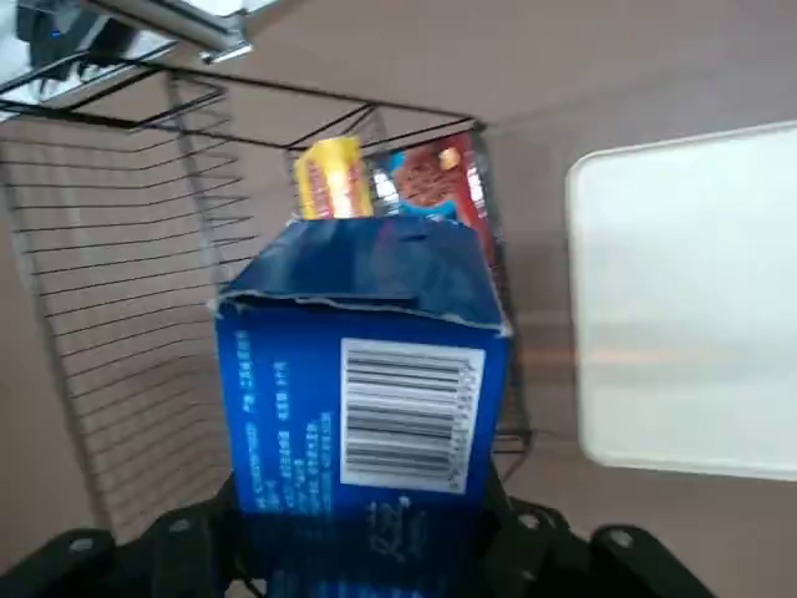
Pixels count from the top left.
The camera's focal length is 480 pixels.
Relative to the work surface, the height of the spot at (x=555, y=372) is 0in.
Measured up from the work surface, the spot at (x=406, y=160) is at 3in.
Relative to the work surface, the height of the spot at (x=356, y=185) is 8in.
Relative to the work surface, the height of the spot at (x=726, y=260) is 0in.
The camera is 24in above the work surface.
